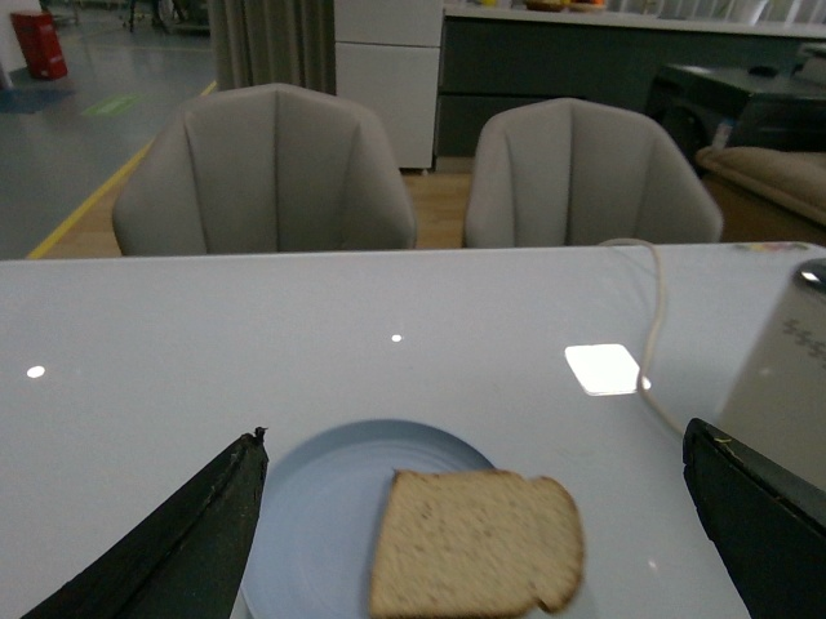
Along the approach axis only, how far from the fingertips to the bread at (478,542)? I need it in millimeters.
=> 139 millimeters
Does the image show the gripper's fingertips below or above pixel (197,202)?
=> below
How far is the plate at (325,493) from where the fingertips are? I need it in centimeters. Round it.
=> 33 centimeters
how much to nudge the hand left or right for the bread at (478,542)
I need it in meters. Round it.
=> right: 0.03 meters
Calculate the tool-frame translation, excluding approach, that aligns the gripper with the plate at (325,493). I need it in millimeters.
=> left: 76 millimeters; down: 248 millimeters
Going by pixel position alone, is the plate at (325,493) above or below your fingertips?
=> below
